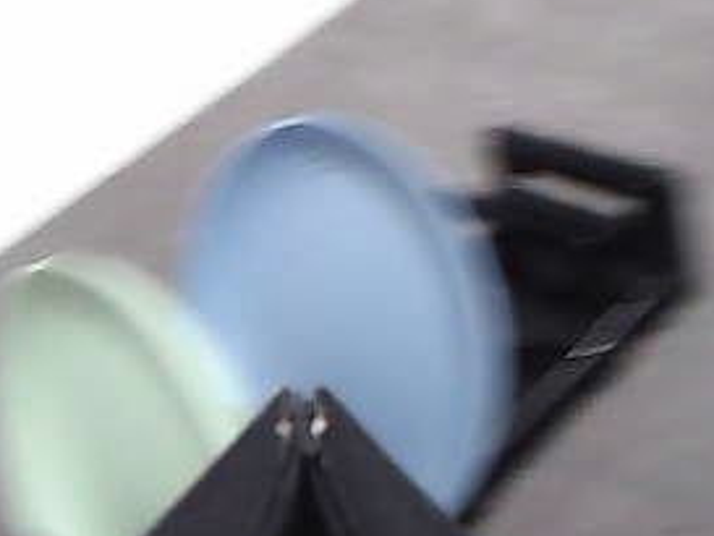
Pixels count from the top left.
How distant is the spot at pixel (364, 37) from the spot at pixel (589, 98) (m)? 0.225 metres
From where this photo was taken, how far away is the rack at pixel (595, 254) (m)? 0.589 metres
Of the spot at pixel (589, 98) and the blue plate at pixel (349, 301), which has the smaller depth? The blue plate at pixel (349, 301)
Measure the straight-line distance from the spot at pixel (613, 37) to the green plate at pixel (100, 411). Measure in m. 0.521 metres
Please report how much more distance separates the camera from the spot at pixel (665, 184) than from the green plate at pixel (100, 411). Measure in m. 0.092 metres
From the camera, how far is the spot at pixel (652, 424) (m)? 0.577 metres
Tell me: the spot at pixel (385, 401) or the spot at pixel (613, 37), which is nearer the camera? The spot at pixel (385, 401)
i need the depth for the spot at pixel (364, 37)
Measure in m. 0.962 metres
